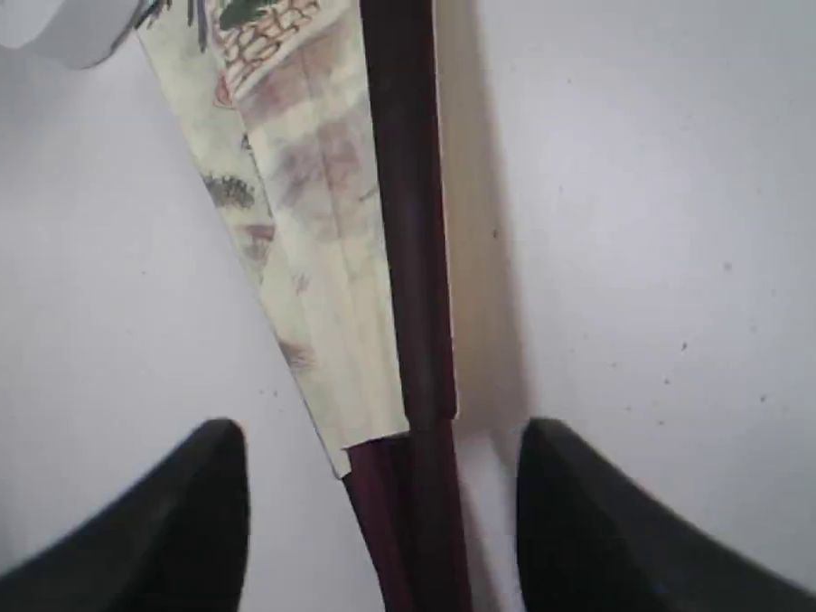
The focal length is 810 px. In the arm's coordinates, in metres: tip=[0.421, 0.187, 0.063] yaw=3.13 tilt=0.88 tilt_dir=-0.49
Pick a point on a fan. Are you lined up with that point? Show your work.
Fan: pixel (325, 227)
Where the gripper would land if it went straight down: (637, 430)
Error right in the image ≈ -0.078 m
Error up in the image ≈ 0.046 m
Image right, in the arm's axes = (cos(yaw), sin(yaw)) = (cos(3.13), sin(3.13)) = (-1.000, 0.012)
Image up, in the arm's axes = (-sin(yaw), cos(yaw)) = (-0.012, -1.000)
Move = error right × image right + error up × image up = -0.078 × (-1.000, 0.012) + 0.046 × (-0.012, -1.000) = (0.077, -0.047) m
New position = tip + move = (0.421, 0.187) + (0.077, -0.047) = (0.498, 0.140) m
Length of the move = √(0.077² + (-0.047)²) = 0.090 m
Lined up (within 0.02 m)? 0.090 ≥ 0.02, so no
